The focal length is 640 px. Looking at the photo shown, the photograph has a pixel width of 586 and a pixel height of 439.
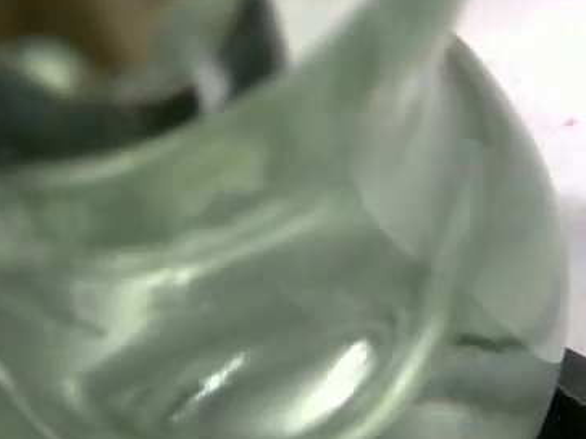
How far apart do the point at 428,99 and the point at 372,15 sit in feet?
0.14

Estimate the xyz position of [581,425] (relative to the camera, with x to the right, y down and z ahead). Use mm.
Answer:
(37, 26, 79)

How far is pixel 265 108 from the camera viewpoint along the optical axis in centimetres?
20.2

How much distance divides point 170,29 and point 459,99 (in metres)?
0.10

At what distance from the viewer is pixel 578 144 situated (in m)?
0.18

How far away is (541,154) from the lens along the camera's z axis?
0.604 feet

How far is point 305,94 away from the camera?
0.667ft

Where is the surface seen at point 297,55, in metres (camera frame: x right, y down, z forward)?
(0.002, -0.055, 0.213)

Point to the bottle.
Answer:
(270, 363)

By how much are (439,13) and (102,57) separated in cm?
11.7

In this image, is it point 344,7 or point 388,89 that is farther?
point 344,7

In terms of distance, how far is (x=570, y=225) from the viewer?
0.575 ft

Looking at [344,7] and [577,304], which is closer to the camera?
[577,304]

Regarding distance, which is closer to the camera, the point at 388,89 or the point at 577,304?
the point at 577,304

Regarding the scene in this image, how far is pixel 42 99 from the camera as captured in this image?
21.0 cm

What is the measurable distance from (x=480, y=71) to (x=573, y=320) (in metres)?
0.08

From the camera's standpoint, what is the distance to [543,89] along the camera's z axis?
0.19 metres

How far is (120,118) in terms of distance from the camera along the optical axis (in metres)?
0.20
